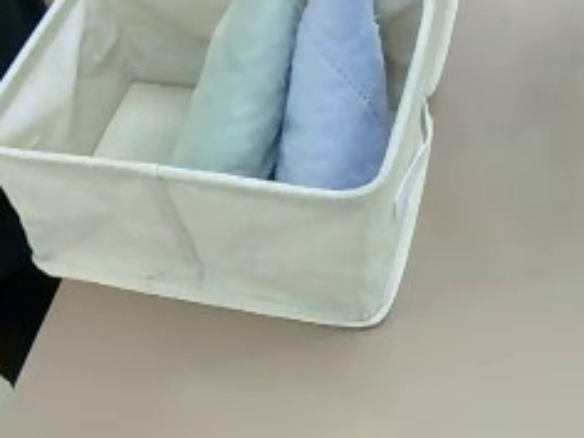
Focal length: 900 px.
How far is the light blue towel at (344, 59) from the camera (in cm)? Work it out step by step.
Physical size ≈ 6.0 cm
Endpoints: (296, 52), (384, 65)
Apparent size = √((384 - 296)² + (65 - 52)²) = 89 px
Depth = focal length × physical size / apparent size = 900 × 6.0 / 89 = 60.7 cm
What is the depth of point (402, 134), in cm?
54.3
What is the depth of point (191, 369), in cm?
61.9
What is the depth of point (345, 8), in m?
0.566
